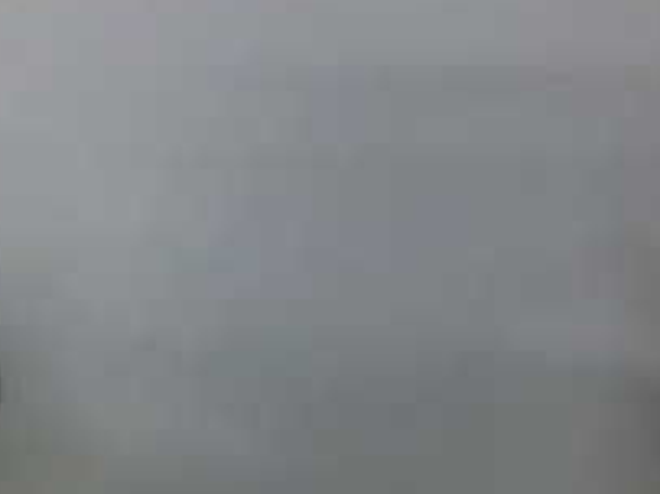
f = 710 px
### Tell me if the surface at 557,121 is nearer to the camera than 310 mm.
yes

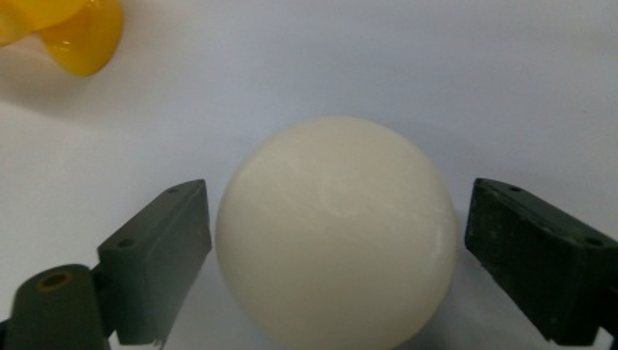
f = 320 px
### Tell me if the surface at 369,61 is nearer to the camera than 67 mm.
no

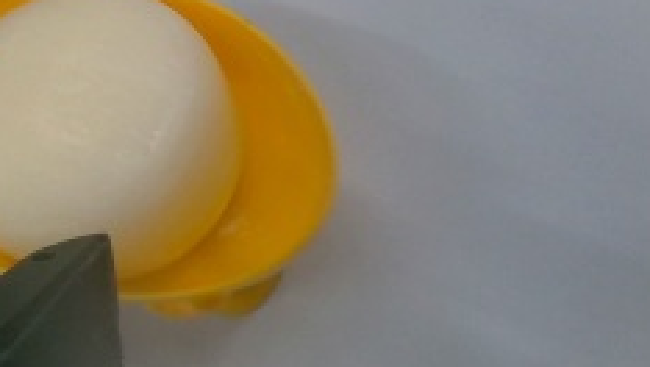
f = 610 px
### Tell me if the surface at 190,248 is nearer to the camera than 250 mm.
yes

